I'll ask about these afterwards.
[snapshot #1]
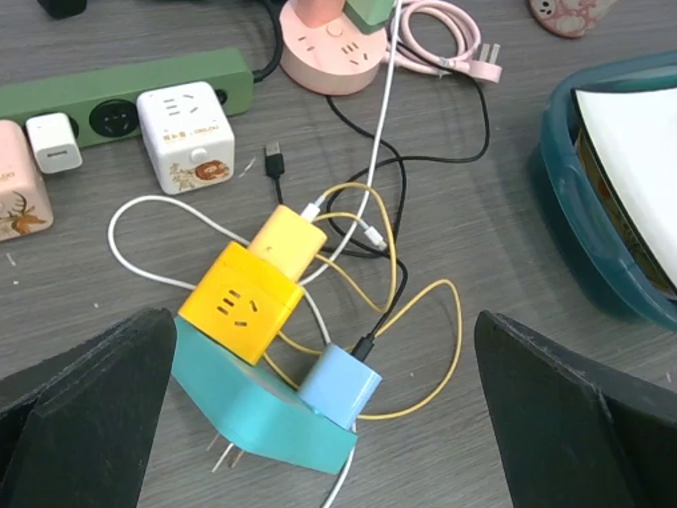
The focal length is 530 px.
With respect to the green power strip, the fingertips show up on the right side of the frame.
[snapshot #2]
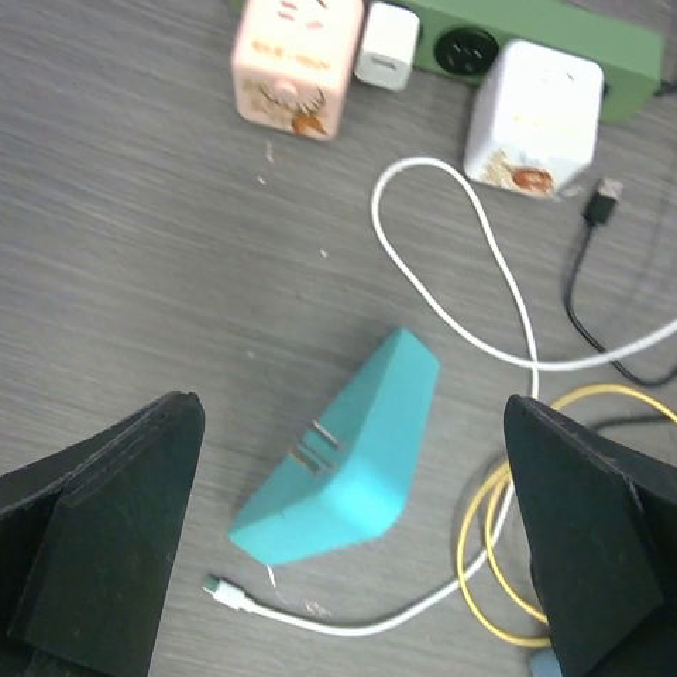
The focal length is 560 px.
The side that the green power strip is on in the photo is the right.
